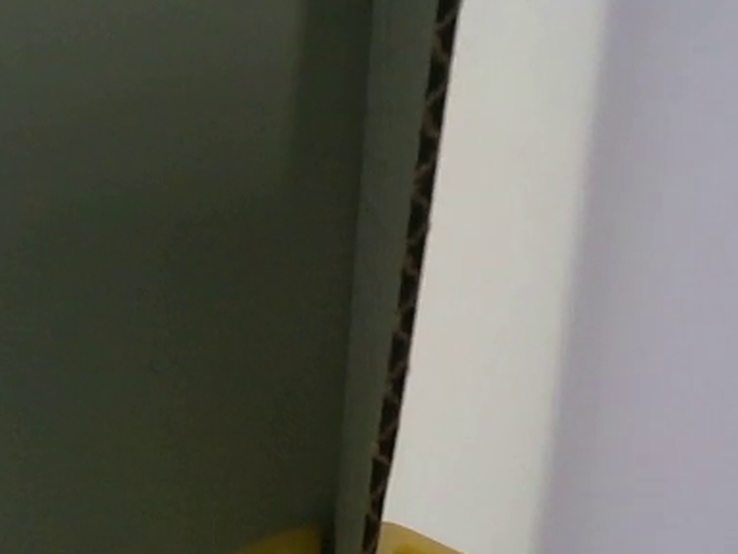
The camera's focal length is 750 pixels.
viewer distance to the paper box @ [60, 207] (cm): 8.9
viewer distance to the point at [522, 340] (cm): 38.8
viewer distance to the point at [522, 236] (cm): 36.1
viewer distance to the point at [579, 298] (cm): 45.2
